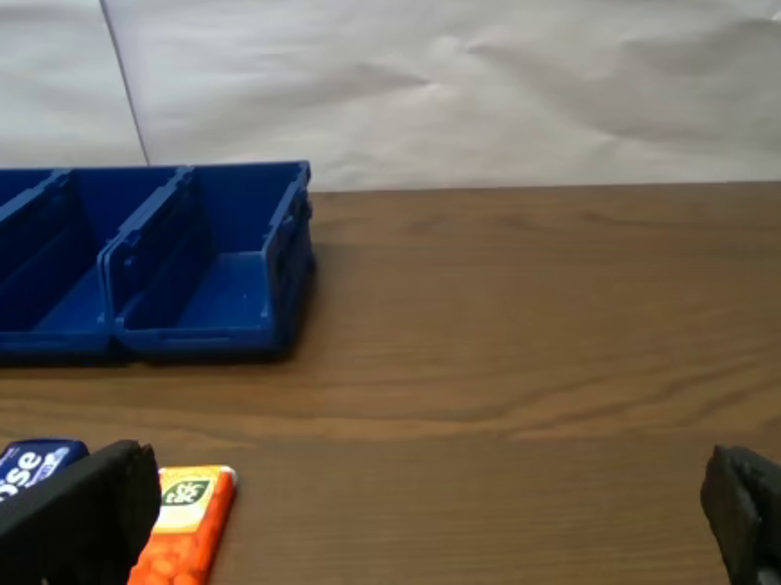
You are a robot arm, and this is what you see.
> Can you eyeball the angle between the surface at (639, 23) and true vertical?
1°
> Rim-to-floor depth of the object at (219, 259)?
7.9 cm
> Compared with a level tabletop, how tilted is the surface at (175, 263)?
87°
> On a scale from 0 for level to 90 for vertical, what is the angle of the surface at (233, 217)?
87°
